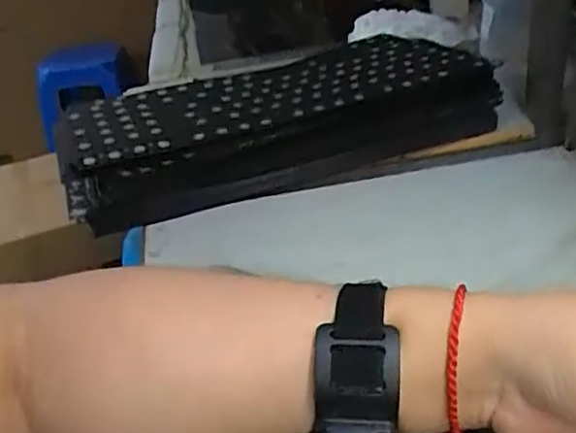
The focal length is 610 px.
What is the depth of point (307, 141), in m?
0.51
